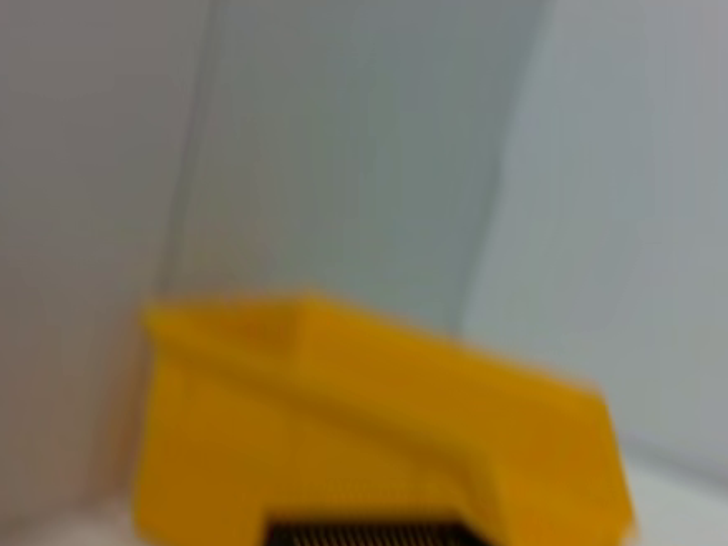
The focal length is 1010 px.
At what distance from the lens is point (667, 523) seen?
683mm

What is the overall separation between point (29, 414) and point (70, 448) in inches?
1.54

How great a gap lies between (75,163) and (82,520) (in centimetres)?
18.6

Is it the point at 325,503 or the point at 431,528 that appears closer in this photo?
the point at 431,528

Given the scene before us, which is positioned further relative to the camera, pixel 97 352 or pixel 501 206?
pixel 501 206

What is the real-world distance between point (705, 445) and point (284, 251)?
39.0 cm

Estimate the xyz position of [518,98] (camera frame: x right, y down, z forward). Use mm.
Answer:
(123, -140, 824)

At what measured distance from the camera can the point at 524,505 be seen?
0.509m

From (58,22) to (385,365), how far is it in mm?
248

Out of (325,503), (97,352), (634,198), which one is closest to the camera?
(325,503)

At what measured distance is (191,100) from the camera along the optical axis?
48.5 centimetres

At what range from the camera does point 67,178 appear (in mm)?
429

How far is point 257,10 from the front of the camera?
51.2 centimetres

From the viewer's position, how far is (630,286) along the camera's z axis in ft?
2.626

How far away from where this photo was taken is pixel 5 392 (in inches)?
17.02

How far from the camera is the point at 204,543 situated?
469 mm

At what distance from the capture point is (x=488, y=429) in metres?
0.519

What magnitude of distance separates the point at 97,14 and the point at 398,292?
36.7 cm

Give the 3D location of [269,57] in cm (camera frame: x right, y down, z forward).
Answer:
(-4.9, -11.3, 53.0)

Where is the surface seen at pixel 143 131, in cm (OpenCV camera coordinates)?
(-10.1, -6.5, 46.3)

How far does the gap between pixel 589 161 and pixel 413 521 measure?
536 millimetres

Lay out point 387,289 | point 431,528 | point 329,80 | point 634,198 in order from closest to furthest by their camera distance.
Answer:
1. point 431,528
2. point 329,80
3. point 387,289
4. point 634,198

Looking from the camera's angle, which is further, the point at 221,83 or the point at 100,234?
the point at 221,83
